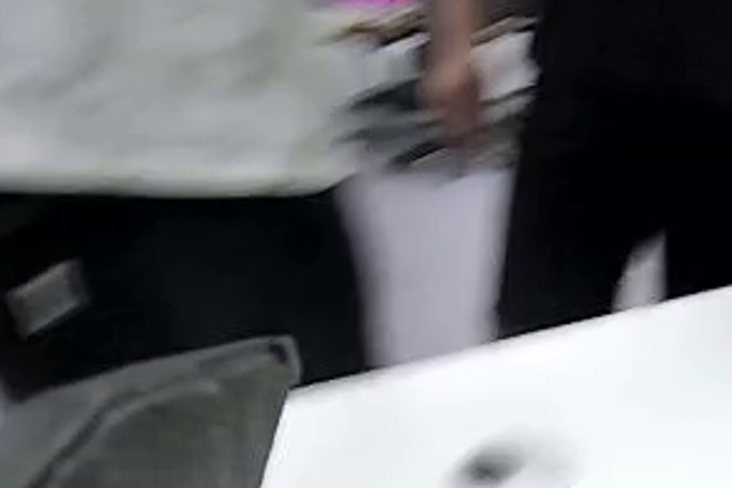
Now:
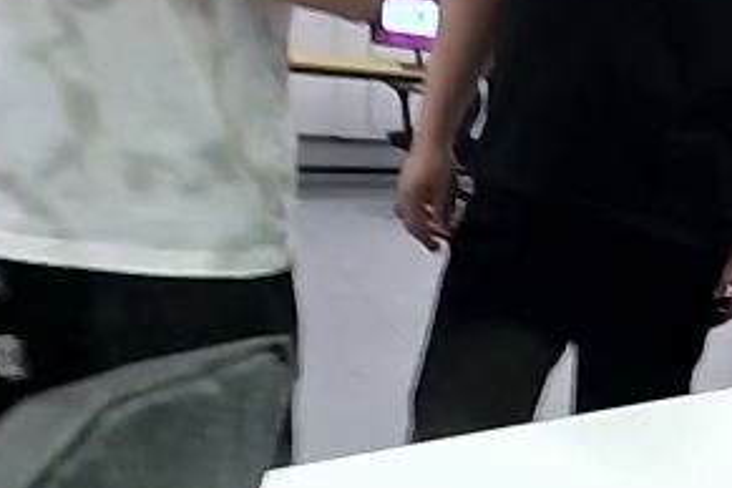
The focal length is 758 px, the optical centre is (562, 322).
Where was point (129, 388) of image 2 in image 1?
on the gripper
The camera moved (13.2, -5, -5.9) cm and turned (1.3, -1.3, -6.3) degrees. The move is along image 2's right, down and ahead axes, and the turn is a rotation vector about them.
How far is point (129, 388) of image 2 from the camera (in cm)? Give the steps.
In image 1: it moves with the camera, so can't triangulate
Depth ~ 7.0 cm
